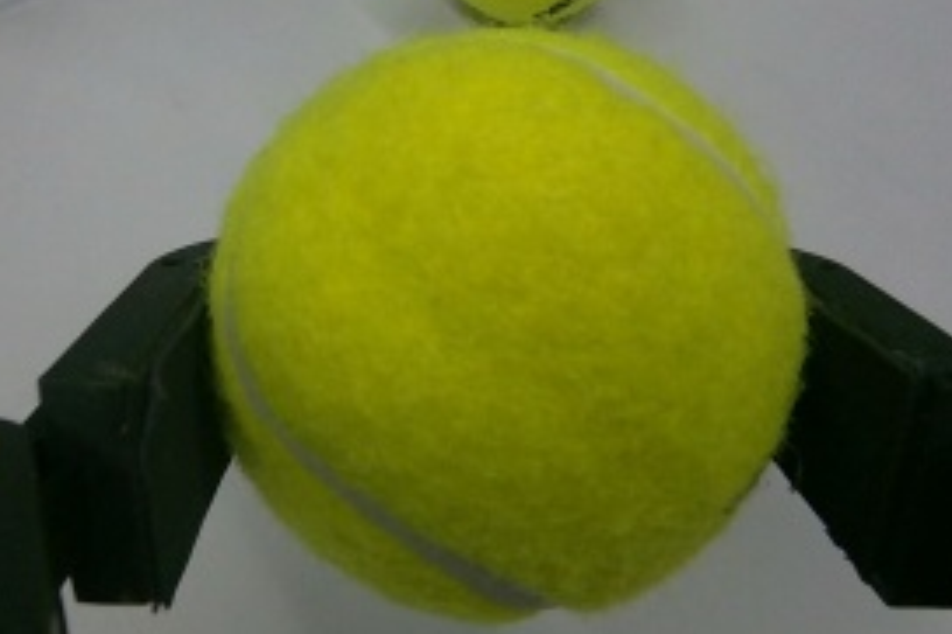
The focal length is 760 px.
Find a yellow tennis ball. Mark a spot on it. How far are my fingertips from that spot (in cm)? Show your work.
Where the fingertips would meet: at (485, 288), depth ≈ 11.2 cm
Yellow tennis ball: at (505, 292), depth ≈ 6.4 cm
Ahead = object depth − fingertip depth = 6.4 − 11.2 = -4.8 cm
Right of the fingertips ≈ -0.2 cm
Down from the fingertips ≈ -0.2 cm
Straight-line distance = √(ahead² + right² + down²) = √((-4.8)² + (-0.2)² + (-0.2)²) = 4.8 cm
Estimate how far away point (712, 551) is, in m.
0.171
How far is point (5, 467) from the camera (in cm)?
6.2
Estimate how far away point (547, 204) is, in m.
0.064
